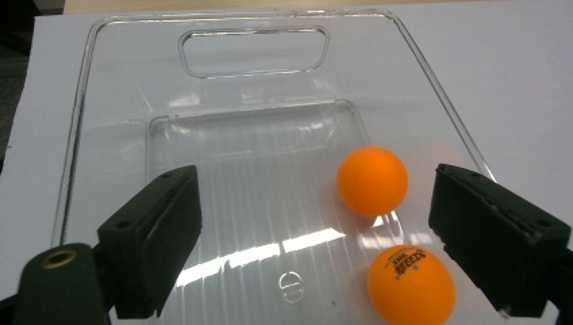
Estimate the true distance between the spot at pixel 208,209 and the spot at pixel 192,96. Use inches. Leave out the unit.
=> 3.5
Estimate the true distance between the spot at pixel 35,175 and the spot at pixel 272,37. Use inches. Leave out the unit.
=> 7.9
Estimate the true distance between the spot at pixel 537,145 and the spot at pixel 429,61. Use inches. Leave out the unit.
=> 4.4
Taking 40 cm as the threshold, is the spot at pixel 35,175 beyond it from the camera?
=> No.
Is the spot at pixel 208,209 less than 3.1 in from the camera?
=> No.
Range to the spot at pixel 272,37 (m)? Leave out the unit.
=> 0.258
